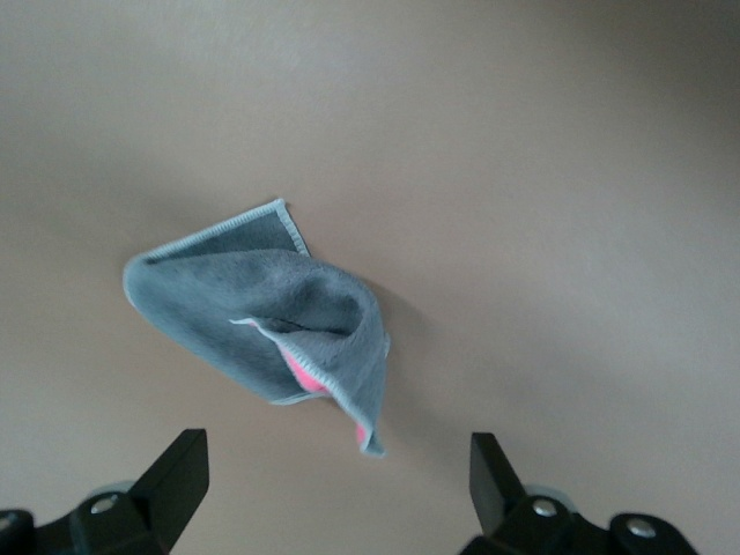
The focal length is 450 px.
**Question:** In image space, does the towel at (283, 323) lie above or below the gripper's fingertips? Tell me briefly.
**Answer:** The towel at (283, 323) appears above the gripper's fingertips in the image.

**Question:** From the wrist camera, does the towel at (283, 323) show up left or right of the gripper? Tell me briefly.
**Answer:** My answer: left.

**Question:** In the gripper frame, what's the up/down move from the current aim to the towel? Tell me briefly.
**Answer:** 0.8 inches up in the tool frame.

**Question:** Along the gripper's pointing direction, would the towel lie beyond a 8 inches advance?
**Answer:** no

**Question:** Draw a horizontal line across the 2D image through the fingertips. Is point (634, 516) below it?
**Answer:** Yes.

